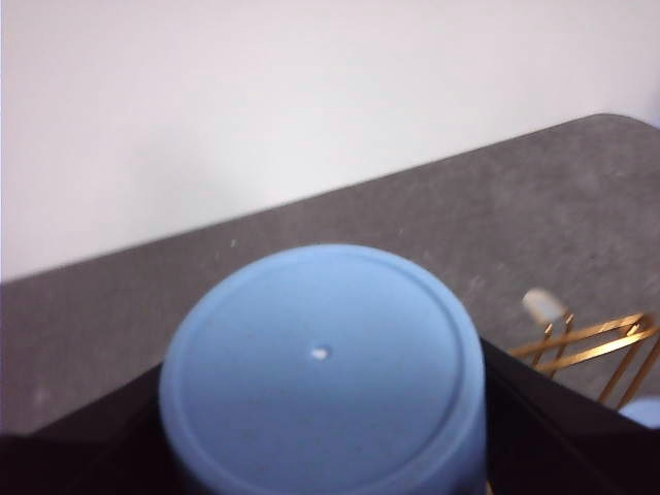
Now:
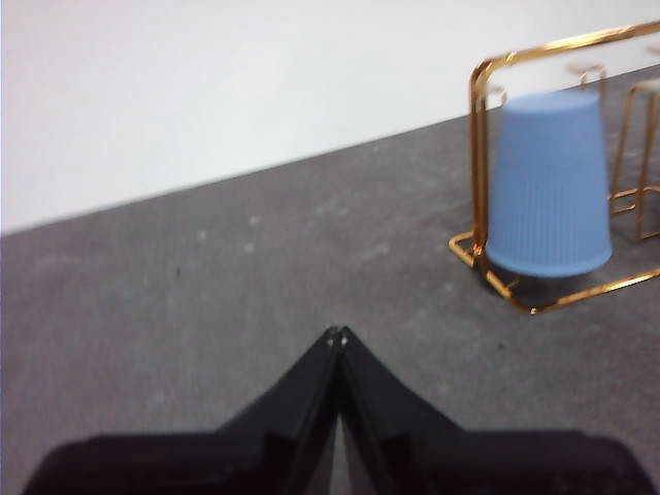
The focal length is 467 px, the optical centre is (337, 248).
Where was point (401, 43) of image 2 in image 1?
[264, 125]
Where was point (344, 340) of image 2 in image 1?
on the gripper
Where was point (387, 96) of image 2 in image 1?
[248, 181]
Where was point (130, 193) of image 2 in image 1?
out of view
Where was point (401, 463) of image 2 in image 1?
on the gripper
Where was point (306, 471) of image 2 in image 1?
on the gripper
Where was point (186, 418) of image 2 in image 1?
out of view
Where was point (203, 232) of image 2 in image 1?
out of view
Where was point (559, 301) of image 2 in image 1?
out of view
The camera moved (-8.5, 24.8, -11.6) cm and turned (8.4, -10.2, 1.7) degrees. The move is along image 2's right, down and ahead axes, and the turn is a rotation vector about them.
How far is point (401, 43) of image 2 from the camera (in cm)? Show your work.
Same point in image 1: (264, 125)
Lens distortion: small
Corrected for the turn = (264, 125) rotated by (-8.4, 10.2, -1.7) degrees = (346, 198)
Shift in y = 198 − 43 = 155 px
Pixels from centre = 198 − 248 = -50 px
Depth = (focal length × move down − pixels from centre × move ahead) ÷ shift = (467 × 24.8 − (-50) × (-11.6)) ÷ 155 = (11581.6 − 580) ÷ 155 = 11001.6 ÷ 155 = 71.0 cm
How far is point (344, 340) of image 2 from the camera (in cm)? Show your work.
Same point in image 1: it moves with the camera, so can't triangulate
Depth ≈ 11.9 cm
